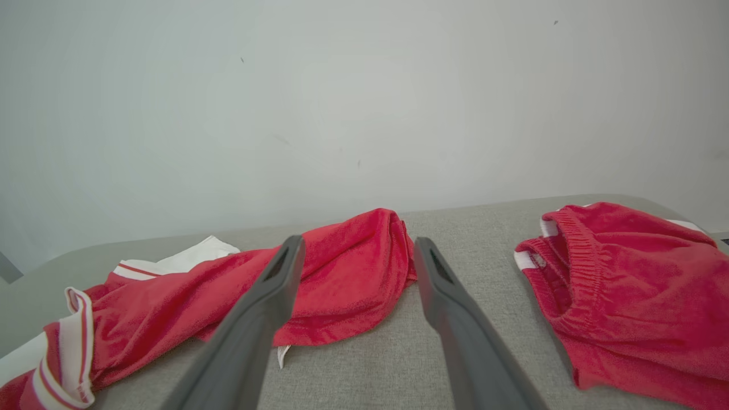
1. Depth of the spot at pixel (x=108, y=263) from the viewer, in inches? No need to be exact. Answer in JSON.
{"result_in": 17}
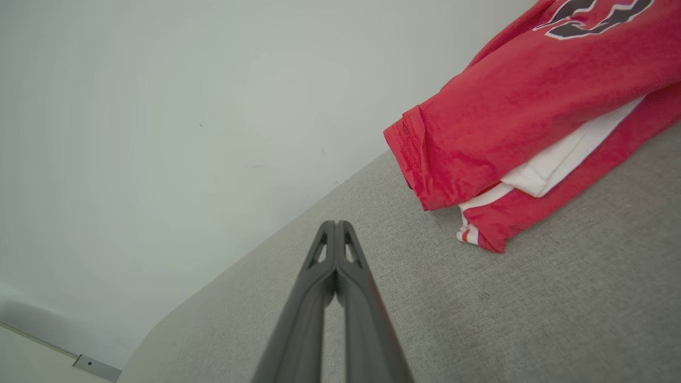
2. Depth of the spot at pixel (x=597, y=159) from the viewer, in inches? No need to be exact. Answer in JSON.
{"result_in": 7}
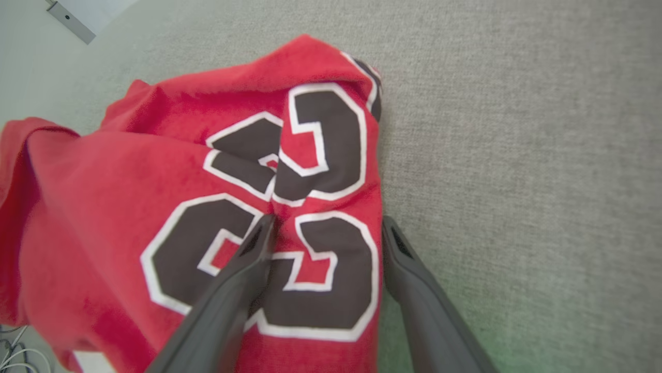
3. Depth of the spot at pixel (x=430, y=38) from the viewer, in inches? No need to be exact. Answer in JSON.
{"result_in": 5}
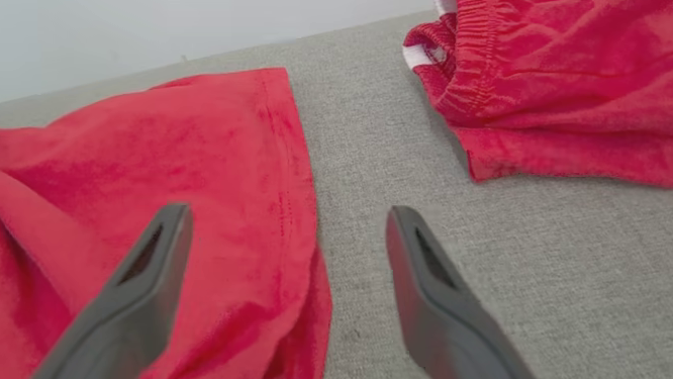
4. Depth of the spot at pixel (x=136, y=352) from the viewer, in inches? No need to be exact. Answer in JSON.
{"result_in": 3}
